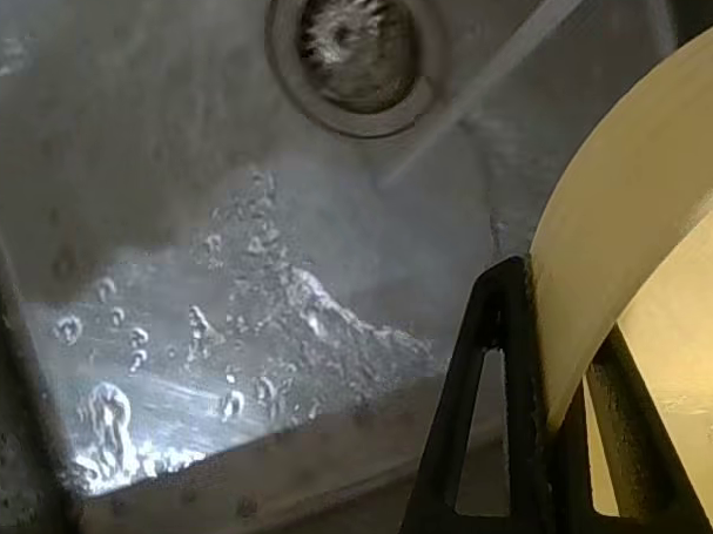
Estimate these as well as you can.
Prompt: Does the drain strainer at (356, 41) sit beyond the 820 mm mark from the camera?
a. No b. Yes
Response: a

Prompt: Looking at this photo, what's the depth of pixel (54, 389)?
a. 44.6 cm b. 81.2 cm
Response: a

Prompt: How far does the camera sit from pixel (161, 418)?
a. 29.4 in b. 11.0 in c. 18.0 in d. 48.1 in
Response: c

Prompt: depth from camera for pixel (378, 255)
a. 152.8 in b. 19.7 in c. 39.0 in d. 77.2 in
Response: b

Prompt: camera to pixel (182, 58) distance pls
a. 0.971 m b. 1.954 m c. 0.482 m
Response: c

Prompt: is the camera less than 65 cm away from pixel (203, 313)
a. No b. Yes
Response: b

